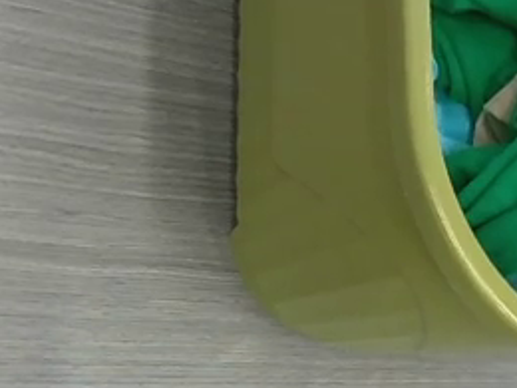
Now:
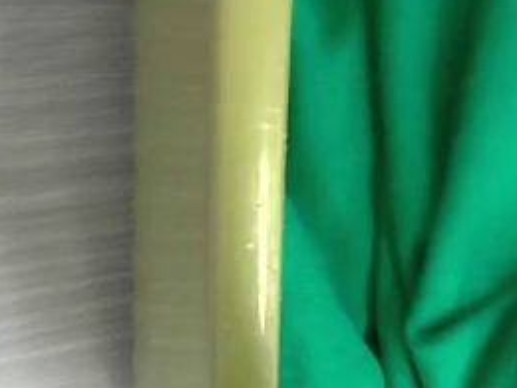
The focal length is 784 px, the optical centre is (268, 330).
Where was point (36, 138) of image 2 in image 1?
[184, 61]
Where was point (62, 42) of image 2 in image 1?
[205, 12]
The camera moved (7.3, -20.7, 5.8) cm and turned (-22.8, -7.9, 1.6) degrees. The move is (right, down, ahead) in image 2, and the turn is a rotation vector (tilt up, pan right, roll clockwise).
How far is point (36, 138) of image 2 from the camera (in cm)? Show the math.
In image 1: (184, 61)
Lens distortion: small
Corrected for the turn = (184, 61) rotated by (22.8, 7.9, -1.6) degrees = (272, -364)
Shift in y = -364 − 138 = -502 px
Pixels from centre = -364 − 330 = -694 px
Depth = (focal length × move down − pixels from centre × move ahead) ÷ shift = (784 × (-20.7) − (-694) × 5.8) ÷ (-502) = (-16228.8 − (-4025.2)) ÷ (-502) = -12203.6 ÷ (-502) = 24.3 cm
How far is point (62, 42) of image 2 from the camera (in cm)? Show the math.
In image 1: (205, 12)
Lens distortion: small
Corrected for the turn = (205, 12) rotated by (22.8, 7.9, -1.6) degrees = (295, -448)
Shift in y = -448 − 42 = -490 px
Pixels from centre = -448 − 330 = -778 px
Depth = (focal length × move down − pixels from centre × move ahead) ÷ shift = (784 × (-20.7) − (-778) × 5.8) ÷ (-490) = (-16228.8 − (-4512.4)) ÷ (-490) = -11716.4 ÷ (-490) = 23.9 cm
